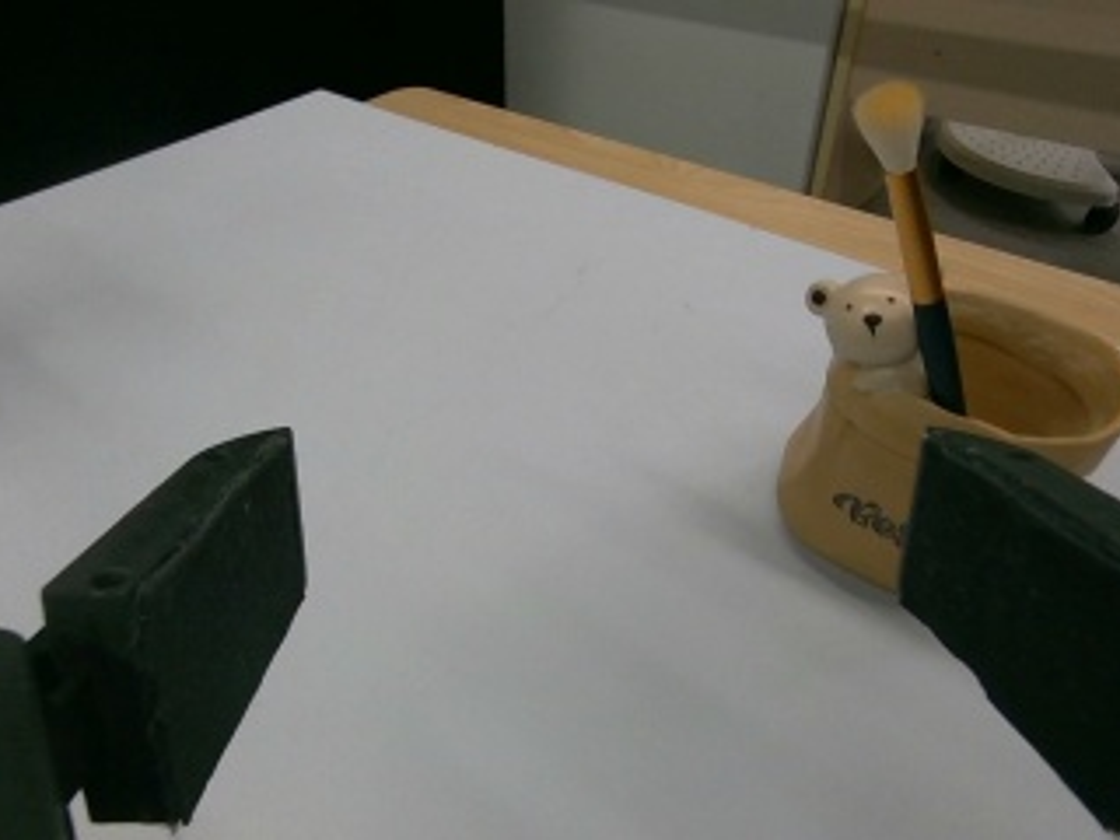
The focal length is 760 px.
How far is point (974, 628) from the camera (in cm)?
8.8
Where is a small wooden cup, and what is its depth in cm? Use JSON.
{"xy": [1048, 376], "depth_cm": 22.8}
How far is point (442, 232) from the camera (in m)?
0.44
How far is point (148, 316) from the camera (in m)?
0.39
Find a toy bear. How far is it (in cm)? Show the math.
Position in the image: (862, 306)
Edges: (856, 281), (876, 391)
Size in the image = √((876 − 856)² + (391 − 281)²) = 112 px
Real size ≈ 3.0 cm
Depth = focal length × real size / size in the image = 760 × 3.0 / 112 = 20.4 cm
